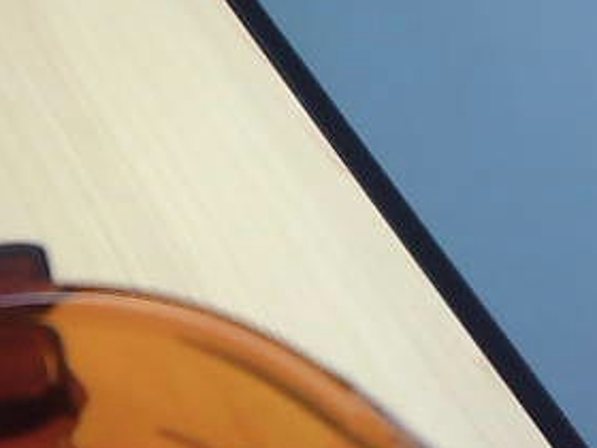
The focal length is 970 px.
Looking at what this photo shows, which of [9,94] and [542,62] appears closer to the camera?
[9,94]

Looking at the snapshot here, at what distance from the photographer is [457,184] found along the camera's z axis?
6.155ft

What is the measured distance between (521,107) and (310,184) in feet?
4.051

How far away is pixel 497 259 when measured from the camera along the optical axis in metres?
1.822

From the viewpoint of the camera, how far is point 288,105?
65.9 cm

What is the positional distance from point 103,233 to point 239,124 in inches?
6.26

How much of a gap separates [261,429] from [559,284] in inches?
67.73

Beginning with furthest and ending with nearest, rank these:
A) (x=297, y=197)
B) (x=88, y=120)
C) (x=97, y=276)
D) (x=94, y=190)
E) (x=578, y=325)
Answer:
1. (x=578, y=325)
2. (x=297, y=197)
3. (x=88, y=120)
4. (x=94, y=190)
5. (x=97, y=276)

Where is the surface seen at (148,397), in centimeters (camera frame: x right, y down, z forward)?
(-1.2, 1.4, 7.7)

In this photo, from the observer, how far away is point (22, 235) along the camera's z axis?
1.474 ft

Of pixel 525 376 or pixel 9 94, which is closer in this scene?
pixel 9 94

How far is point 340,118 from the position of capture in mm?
2092

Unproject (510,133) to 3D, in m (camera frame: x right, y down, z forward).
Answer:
(0.375, -0.164, 1.785)

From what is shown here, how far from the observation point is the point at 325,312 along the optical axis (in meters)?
0.534

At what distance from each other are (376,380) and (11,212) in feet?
0.679

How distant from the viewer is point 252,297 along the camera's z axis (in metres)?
0.511

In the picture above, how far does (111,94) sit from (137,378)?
0.500 meters

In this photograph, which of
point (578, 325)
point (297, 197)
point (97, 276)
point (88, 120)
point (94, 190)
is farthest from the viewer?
point (578, 325)

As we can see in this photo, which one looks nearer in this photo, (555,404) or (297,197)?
(297,197)

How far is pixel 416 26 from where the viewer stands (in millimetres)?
1923

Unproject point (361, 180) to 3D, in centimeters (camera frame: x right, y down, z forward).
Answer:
(13.0, -9.2, 205.4)

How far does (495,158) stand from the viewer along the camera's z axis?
181.0cm
